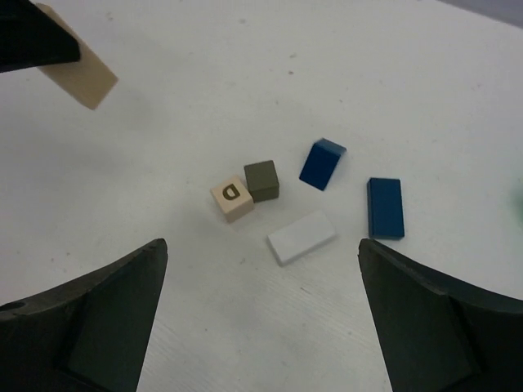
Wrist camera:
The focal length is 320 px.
Q1. If someone pokes the right side of the tan block at [231, 195] from the camera's perspective, does it slide closer or farther with respect to the white block at [311, 232]?
A1. farther

Q2. Were the wrist camera rolled upside down about its lens axis, would the blue block at [325, 153] show up to the right or left of the tan block at [231, 195]?
A2. left

